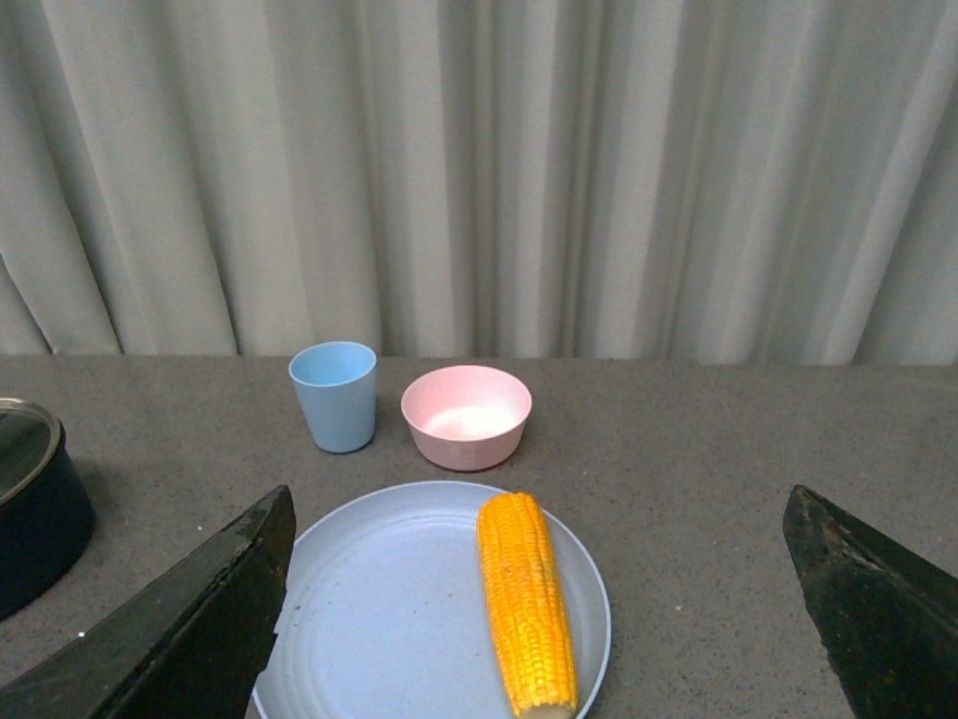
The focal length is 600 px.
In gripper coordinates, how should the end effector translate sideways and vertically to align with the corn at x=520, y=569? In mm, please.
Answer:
16 to the right; 223 down
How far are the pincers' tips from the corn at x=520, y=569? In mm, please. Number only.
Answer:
287
